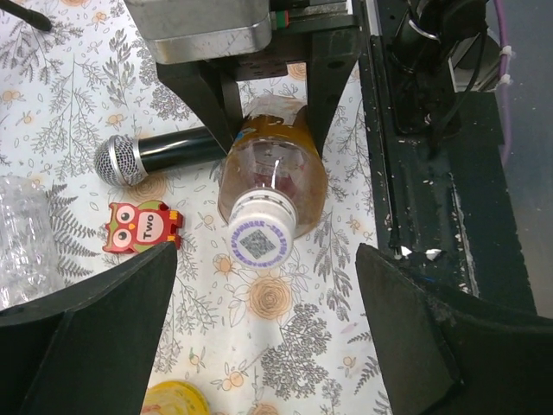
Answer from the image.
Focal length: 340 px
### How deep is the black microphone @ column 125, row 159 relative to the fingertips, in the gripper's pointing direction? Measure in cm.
The black microphone @ column 125, row 159: 15.3 cm.

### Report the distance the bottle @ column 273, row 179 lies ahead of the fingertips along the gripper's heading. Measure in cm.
About 3.5 cm, forward only.

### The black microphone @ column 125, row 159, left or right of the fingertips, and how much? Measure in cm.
Just about 13.2 cm left.

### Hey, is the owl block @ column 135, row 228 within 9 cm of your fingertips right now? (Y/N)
N

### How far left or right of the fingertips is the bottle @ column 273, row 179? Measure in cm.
Something like 0.3 cm right.

